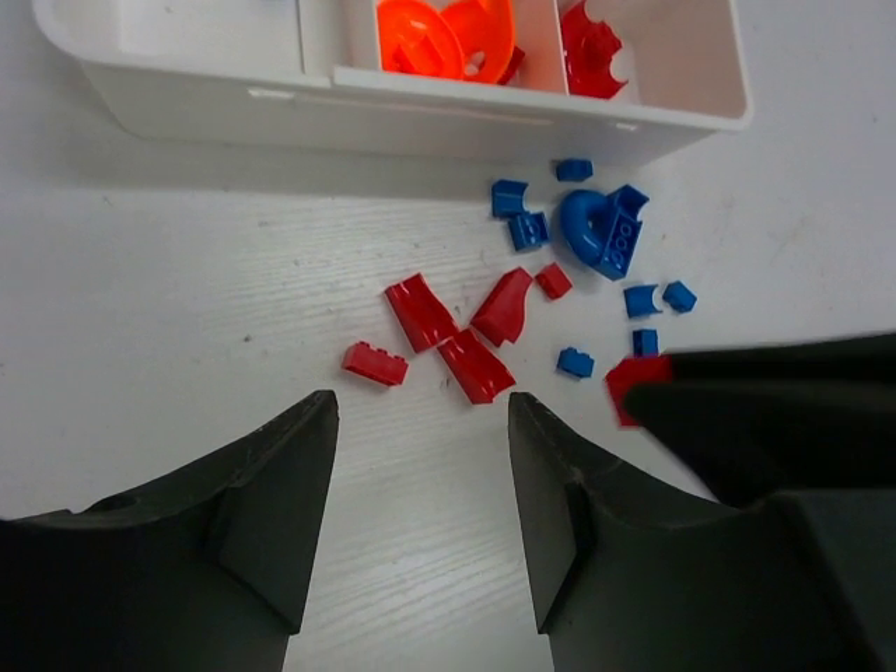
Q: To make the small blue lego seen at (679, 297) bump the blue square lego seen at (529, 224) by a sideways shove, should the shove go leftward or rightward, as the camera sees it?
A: leftward
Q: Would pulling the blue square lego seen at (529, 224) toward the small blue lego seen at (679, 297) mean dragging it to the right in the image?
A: yes
